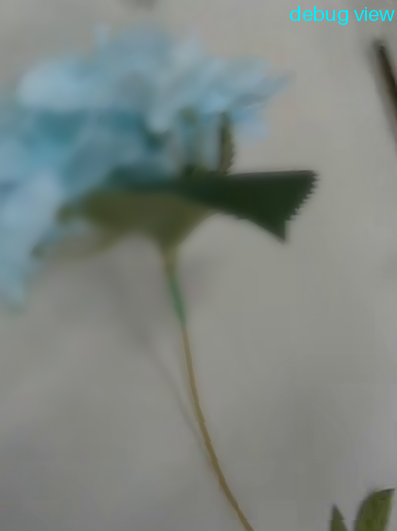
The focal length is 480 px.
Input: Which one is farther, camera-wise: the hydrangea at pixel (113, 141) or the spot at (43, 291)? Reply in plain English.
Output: The spot at (43, 291) is further away.
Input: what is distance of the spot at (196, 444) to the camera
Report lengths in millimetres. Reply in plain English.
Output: The spot at (196, 444) sits about 285 millimeters away.
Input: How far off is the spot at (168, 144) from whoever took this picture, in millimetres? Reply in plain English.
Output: I'd say 193 millimeters.
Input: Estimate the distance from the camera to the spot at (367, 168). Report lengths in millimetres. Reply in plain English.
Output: That's 526 millimeters.
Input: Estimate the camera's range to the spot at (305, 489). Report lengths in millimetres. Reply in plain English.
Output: Somewhere near 359 millimeters.
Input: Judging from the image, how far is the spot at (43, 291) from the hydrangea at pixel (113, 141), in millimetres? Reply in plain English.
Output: approx 88 millimeters
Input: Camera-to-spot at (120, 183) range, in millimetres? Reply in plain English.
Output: The camera is 185 millimeters from the spot at (120, 183).
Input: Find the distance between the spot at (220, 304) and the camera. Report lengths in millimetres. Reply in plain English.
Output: Approximately 315 millimeters.
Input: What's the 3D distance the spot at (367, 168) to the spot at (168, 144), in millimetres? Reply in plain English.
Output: Estimated: 393 millimeters.
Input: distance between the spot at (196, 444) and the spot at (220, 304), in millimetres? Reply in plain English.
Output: Just about 85 millimeters.
